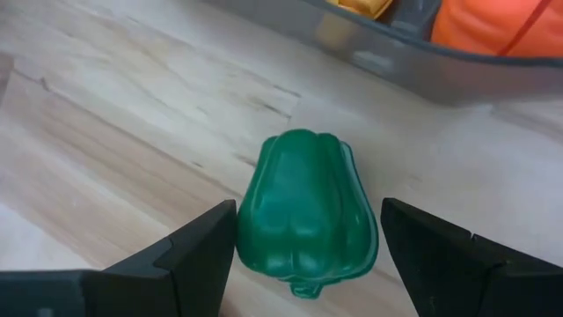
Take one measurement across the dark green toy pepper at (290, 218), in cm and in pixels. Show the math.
Real size: about 4.3 cm
Endpoints: (237, 237), (363, 193)
Apparent size = sqrt((363 - 237)^2 + (237 - 193)^2) = 133 px
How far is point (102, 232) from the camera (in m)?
0.15
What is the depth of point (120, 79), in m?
0.15
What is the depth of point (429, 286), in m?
0.08
